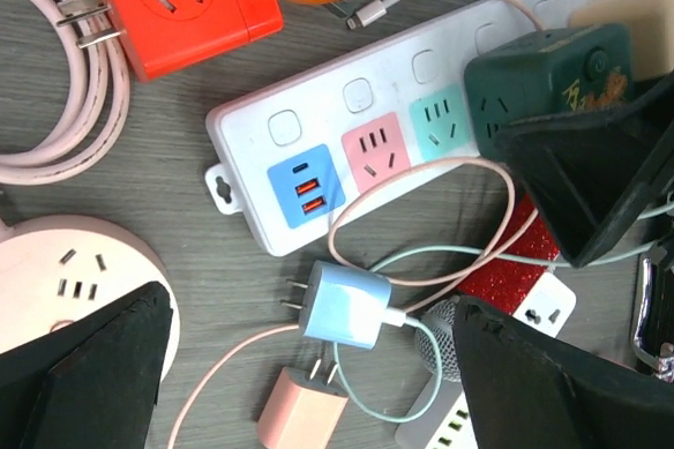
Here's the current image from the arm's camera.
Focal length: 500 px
Prompt: What are the coordinates, in centimetres, of the white power strip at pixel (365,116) in a camera-centered frame with axes x right, y down, z forward?
Response: (2.1, -6.4, 25.4)

Prompt: Give three numbers, x, y, z, in centimetres: the position of the red cube socket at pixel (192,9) relative to the camera, with axes x right, y down, z forward.
Response: (-4.9, -8.6, 18.5)

